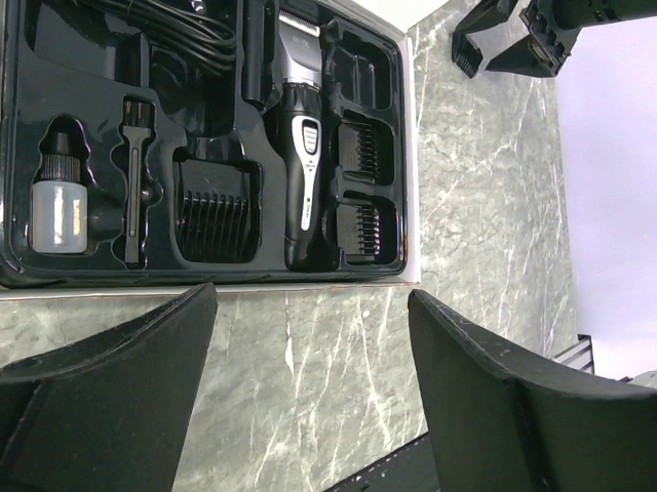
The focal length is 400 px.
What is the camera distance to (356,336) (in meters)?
0.35

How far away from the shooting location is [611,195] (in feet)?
2.22

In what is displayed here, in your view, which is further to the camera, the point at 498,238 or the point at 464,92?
the point at 498,238

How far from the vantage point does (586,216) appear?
0.71 m

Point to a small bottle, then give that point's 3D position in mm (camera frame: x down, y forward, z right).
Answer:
[56, 210], at (-16, 172, -117)

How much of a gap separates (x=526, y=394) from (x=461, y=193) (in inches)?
17.46

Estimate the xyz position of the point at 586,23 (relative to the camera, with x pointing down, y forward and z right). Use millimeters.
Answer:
(-223, 393, 256)

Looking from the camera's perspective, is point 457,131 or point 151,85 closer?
point 151,85

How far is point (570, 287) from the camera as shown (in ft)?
2.24

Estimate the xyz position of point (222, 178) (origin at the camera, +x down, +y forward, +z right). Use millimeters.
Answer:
(-41, 234, -61)

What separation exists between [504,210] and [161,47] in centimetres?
46.8

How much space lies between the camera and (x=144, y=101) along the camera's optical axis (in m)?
0.20

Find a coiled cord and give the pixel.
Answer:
(176, 35)

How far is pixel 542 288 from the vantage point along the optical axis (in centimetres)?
61.2

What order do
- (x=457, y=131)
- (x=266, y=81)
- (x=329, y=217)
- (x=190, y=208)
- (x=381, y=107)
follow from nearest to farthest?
1. (x=190, y=208)
2. (x=266, y=81)
3. (x=329, y=217)
4. (x=381, y=107)
5. (x=457, y=131)

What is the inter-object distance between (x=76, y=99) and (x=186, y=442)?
0.680ft

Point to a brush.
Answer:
(134, 196)

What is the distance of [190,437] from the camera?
257 mm

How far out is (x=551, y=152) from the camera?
669 millimetres

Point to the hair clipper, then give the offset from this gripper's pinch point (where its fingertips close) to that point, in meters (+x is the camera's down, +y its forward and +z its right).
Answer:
[303,154], offset (-0.080, 0.117, -0.010)

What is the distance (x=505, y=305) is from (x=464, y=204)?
0.16 m
